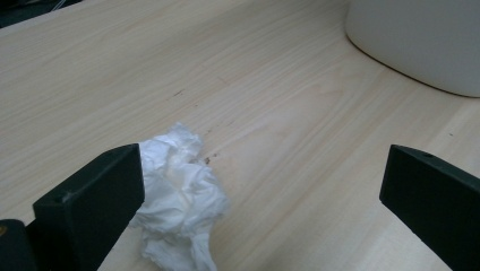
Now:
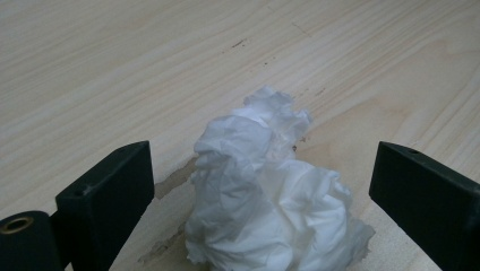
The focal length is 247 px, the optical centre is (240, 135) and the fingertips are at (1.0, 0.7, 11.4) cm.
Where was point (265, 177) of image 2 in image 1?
[172, 173]
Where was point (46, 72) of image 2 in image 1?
[41, 118]
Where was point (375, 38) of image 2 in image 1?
[273, 85]
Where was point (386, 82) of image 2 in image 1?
[276, 114]
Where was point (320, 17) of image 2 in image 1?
[238, 71]
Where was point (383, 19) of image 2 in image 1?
[280, 71]
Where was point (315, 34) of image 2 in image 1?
[232, 84]
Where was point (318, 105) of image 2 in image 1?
[228, 132]
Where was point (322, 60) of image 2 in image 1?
[235, 101]
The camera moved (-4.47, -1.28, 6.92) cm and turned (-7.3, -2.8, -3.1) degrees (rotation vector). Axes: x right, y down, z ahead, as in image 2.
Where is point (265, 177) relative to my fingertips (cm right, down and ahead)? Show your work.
In image 1: (172, 173)
Lens distortion: small
With the camera's turn undone = (172, 173) rotated by (7.3, 2.8, 3.1) degrees = (184, 138)
Disparity in x = 184 − 265 = -81 px
Pixels from centre = 184 − 240 = -56 px
Depth = (focal length × move right − pixels from centre × move ahead) / disparity = (247 × (-4.47) − (-56) × 6.92) / (-81) = (-1104.09 − (-387.52)) / (-81) = -716.57 / (-81) = 8.8 cm
Right of the camera = (x − centre x) × depth / focal length = (265 − 240) × 8.8 / 247 = 0.9 cm
Down from the camera = (y − centre y) × depth / focal length = (177 − 135) × 8.8 / 247 = 1.5 cm
From the fingertips = (right, down, depth) − fingertips = (0.9, 1.5, 8.8) − (1.0, 0.7, 11.4) = (-0.1, 0.8, -2.6) cm
Between the fingers? maybe
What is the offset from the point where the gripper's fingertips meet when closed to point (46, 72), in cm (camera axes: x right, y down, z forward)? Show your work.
In image 1: (41, 118)
Lens distortion: small, but the point shifts too little to triangulate reliably
Depth ≈ 16.3 cm
Right of the camera = (x − centre x) × depth / focal length = (46 − 240) × 16.3 / 247 = -12.8 cm
Down from the camera = (y − centre y) × depth / focal length = (72 − 135) × 16.3 / 247 = -4.2 cm
From the fingertips = (right, down, depth) − fingertips = (-12.8, -4.2, 16.3) − (1.0, 0.7, 11.4) = (-13.8, -4.9, 4.9) cm
Between the fingers? no
